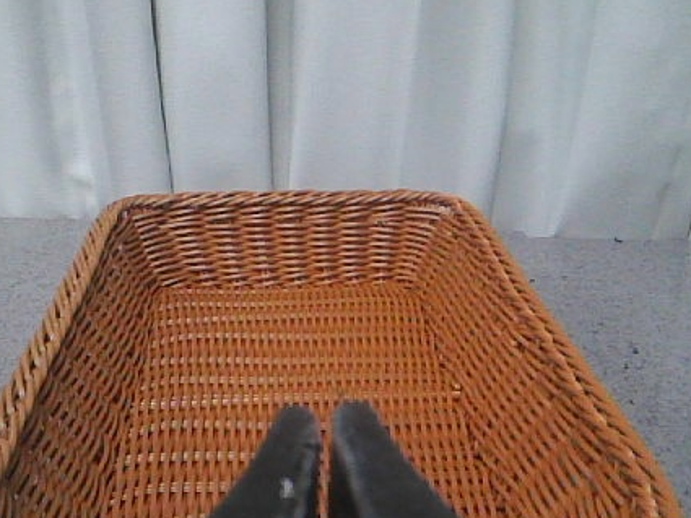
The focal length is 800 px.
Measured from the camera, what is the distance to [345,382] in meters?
0.43

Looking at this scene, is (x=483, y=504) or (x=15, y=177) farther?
(x=15, y=177)

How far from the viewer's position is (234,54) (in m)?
0.60

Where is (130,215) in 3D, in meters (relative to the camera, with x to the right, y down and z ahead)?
(-0.137, -0.028, 0.509)

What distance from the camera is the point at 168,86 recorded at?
610 mm

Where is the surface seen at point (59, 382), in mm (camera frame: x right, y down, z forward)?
(-124, 53, 344)

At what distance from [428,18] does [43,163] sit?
0.32m

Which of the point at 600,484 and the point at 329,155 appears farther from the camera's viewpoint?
the point at 329,155

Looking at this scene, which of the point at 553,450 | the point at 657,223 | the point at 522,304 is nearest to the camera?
the point at 553,450

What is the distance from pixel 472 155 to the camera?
651 millimetres

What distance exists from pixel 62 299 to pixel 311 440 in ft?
1.05

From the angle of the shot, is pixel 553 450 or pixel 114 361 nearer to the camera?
pixel 553 450

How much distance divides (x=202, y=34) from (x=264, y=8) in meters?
0.05

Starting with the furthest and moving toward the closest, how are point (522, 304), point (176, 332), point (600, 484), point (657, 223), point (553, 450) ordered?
point (657, 223) > point (176, 332) > point (522, 304) > point (553, 450) > point (600, 484)

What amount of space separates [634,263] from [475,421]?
294 millimetres

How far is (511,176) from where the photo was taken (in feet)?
2.21

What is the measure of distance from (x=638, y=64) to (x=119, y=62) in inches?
14.97

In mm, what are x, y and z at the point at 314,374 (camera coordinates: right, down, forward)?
(-17, 62, 431)

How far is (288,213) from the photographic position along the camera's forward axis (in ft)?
1.74

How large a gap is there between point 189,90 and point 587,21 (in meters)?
0.30

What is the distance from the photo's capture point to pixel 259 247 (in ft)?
1.75

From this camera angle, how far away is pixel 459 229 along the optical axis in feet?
1.66

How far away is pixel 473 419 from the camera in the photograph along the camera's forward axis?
39.2 centimetres
